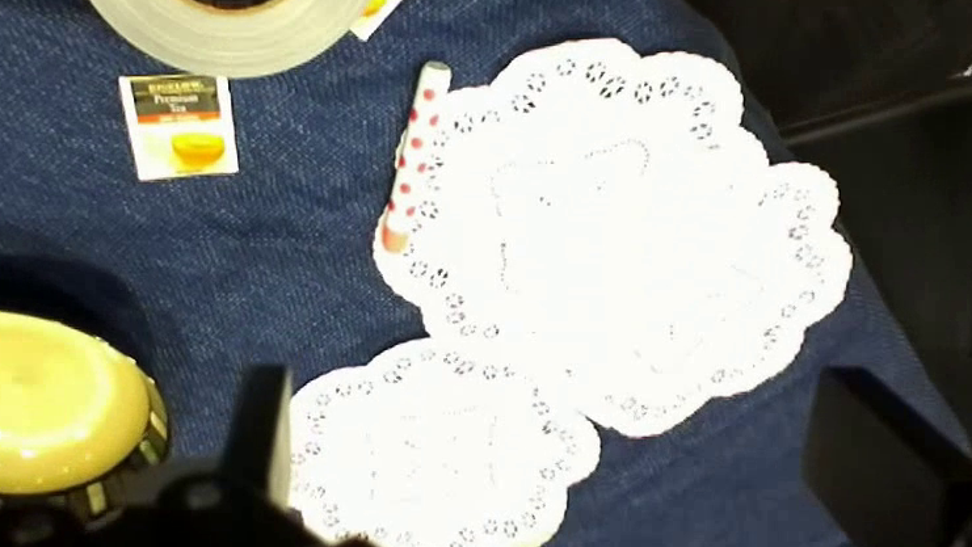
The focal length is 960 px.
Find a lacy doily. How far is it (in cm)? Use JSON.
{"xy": [628, 259], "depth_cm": 65.0}
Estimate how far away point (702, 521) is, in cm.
86.4
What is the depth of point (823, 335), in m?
0.738
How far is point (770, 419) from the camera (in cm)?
78.6
